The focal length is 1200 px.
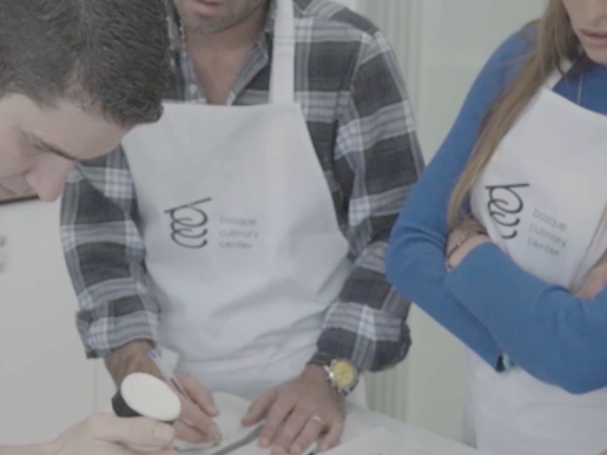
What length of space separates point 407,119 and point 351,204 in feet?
0.53

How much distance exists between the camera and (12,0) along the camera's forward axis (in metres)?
1.21

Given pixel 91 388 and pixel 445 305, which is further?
pixel 91 388

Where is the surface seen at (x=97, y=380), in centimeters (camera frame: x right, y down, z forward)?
(-55, 41, 319)

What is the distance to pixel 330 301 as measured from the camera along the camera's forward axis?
1.98 meters

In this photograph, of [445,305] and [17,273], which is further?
[17,273]

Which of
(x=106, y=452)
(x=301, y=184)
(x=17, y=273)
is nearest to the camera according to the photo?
(x=106, y=452)

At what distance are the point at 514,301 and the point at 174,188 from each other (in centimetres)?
62

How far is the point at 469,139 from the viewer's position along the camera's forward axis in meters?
1.76

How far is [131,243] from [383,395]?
1481 mm

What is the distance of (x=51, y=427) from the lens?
10.1ft

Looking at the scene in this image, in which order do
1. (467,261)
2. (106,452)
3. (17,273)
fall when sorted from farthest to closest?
(17,273), (467,261), (106,452)

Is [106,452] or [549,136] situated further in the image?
[549,136]

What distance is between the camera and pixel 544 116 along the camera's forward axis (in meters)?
1.69

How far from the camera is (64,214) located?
1966mm

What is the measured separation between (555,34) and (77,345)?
1.76 metres

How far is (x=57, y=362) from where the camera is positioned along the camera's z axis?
306 centimetres

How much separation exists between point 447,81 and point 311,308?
1363 millimetres

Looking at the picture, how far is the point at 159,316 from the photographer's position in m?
1.98

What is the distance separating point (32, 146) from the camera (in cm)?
127

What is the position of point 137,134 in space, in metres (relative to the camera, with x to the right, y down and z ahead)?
(-0.26, -0.15, 1.89)

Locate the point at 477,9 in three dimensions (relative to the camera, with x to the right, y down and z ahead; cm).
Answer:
(44, -55, 310)

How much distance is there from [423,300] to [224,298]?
38 centimetres
